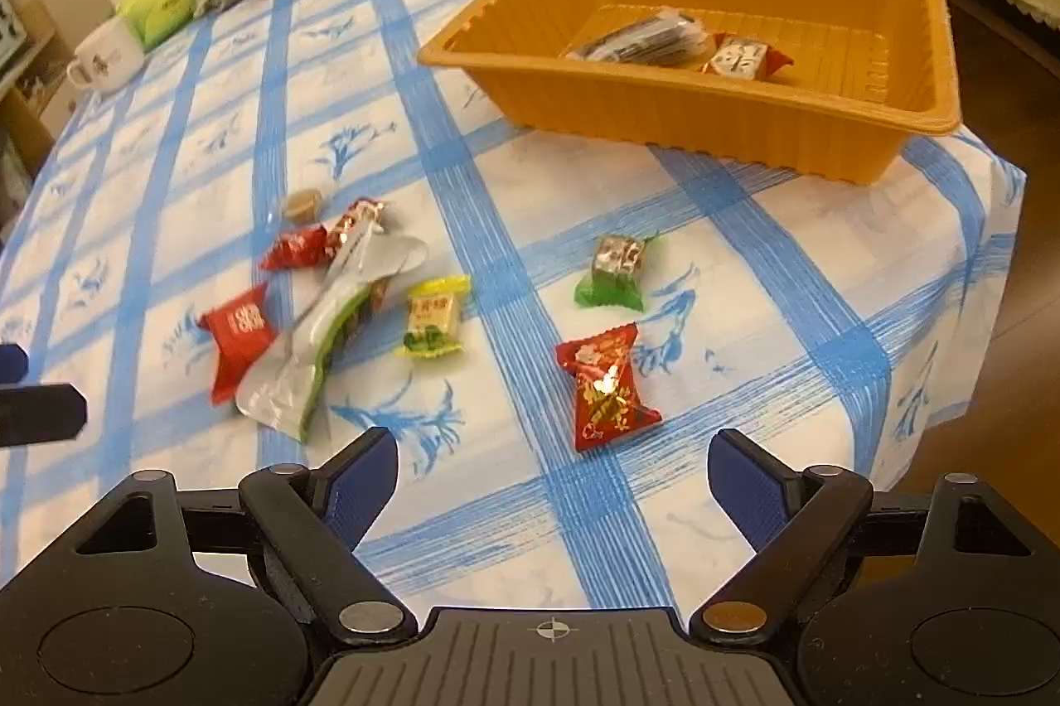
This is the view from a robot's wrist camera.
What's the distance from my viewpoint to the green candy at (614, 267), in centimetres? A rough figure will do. 27 centimetres
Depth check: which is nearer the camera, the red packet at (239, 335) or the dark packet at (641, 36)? the red packet
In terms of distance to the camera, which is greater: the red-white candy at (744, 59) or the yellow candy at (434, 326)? the red-white candy
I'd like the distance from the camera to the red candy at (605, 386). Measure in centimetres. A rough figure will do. 23 centimetres
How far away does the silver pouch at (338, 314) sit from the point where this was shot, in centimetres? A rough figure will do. 27 centimetres
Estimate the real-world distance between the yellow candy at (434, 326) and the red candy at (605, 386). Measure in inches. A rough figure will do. 3 inches
